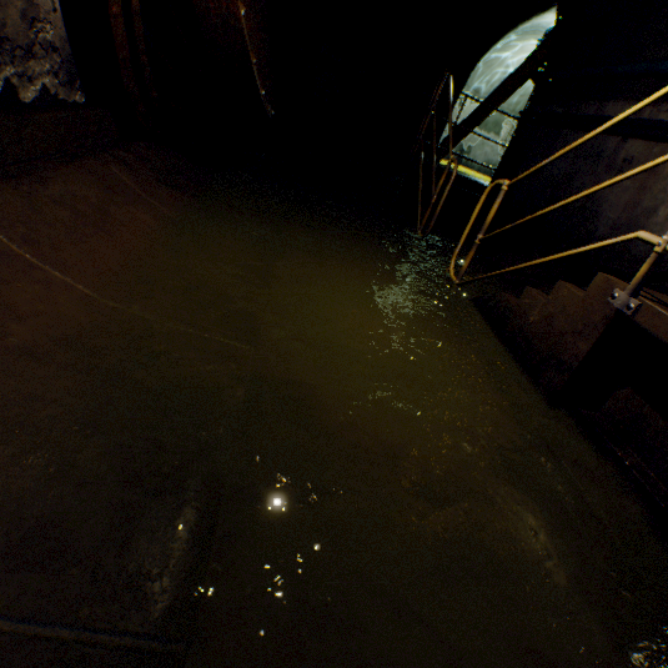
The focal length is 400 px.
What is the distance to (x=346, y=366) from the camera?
2.39 metres

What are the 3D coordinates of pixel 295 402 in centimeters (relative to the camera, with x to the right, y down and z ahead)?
(-19, 33, 198)

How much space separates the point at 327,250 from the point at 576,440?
277 centimetres

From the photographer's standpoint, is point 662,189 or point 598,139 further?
point 598,139

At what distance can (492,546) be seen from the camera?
1622 millimetres

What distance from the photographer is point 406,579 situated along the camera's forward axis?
1.39 metres

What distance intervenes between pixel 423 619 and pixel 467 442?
3.28ft

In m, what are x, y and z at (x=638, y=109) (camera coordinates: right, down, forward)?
(1.72, -1.27, 2.13)

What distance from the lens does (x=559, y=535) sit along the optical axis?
70.3 inches

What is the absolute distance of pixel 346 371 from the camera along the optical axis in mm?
2345

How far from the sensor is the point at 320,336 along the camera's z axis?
2.58 meters

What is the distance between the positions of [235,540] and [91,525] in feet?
1.39

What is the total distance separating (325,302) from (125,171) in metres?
1.65

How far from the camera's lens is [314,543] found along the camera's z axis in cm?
140

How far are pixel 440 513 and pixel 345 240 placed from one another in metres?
3.45

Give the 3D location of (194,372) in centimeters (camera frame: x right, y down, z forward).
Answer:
(-59, 16, 173)

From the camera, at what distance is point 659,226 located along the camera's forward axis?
335 cm

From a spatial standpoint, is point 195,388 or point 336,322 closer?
point 195,388

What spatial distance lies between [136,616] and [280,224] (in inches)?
133

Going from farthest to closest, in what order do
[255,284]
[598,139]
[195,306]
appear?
[598,139] > [255,284] > [195,306]

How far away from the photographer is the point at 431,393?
2430 millimetres

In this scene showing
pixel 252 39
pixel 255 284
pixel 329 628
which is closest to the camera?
pixel 329 628
